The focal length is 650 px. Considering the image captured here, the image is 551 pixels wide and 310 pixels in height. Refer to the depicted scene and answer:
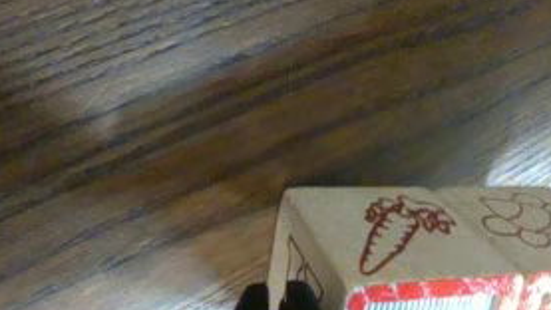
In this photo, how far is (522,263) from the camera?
104 millimetres

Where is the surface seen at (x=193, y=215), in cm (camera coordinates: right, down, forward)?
(-1.4, 1.0, 11.1)

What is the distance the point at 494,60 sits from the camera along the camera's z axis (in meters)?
0.14

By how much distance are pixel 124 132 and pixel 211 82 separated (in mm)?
16

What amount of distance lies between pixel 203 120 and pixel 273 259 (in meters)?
0.03

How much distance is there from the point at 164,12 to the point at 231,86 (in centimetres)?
1.7

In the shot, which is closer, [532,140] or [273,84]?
[273,84]

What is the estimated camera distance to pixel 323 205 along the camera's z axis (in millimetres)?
114

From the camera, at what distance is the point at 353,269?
0.10m

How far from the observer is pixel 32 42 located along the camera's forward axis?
0.280 feet

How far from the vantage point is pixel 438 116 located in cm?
13.8

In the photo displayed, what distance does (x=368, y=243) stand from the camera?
0.339 ft

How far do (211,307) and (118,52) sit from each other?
5.2 centimetres

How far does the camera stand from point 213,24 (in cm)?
9.9

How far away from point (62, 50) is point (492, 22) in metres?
0.09

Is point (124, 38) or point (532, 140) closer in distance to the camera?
point (124, 38)

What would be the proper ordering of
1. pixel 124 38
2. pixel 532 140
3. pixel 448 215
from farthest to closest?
pixel 532 140, pixel 448 215, pixel 124 38

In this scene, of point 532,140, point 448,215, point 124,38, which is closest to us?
point 124,38

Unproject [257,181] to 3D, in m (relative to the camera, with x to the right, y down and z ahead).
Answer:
(-0.003, 0.005, 0.116)

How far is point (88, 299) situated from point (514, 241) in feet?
0.23

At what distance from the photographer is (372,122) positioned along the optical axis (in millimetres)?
127

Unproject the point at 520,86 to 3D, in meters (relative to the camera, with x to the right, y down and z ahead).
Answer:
(0.058, -0.016, 0.151)

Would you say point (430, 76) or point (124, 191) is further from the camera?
point (430, 76)
